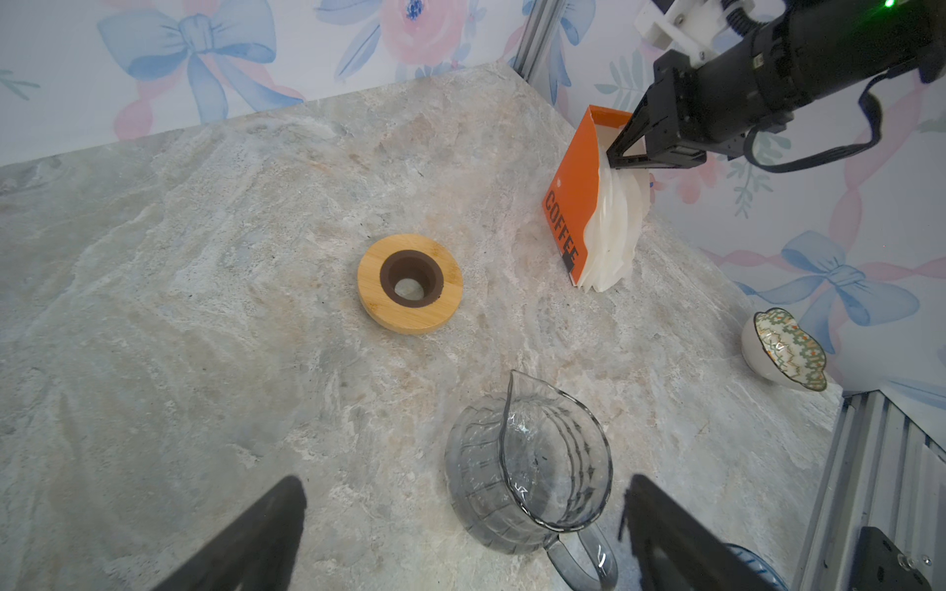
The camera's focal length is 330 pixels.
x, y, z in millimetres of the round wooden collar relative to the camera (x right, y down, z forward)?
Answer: (-65, -40, 323)
